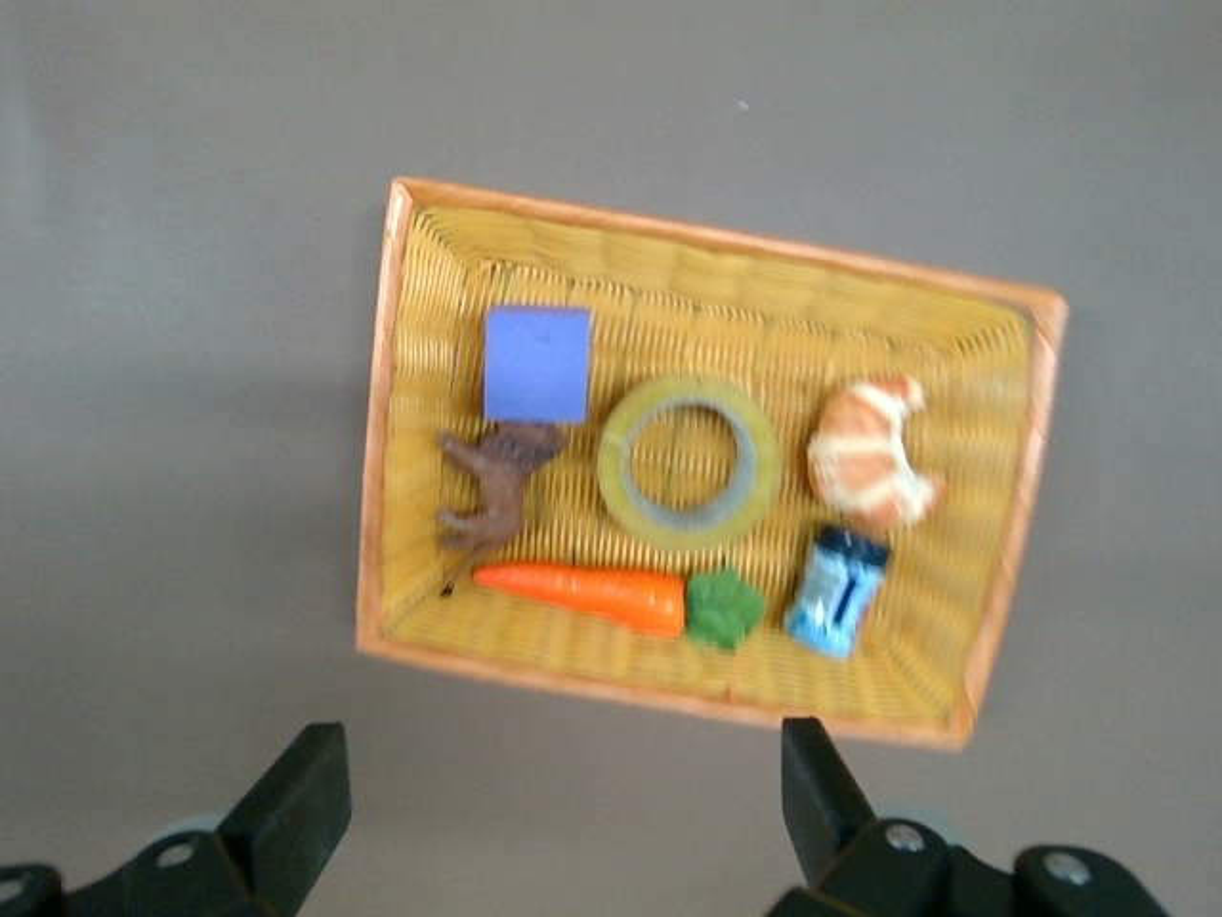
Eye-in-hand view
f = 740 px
Query: Which would more easily pass through a narrow gap, the brown basket at [787, 319] or the tape?
Result: the tape
Query: Which of the brown basket at [787, 319] or the tape would leave less free room in a box after being packed?
Result: the brown basket
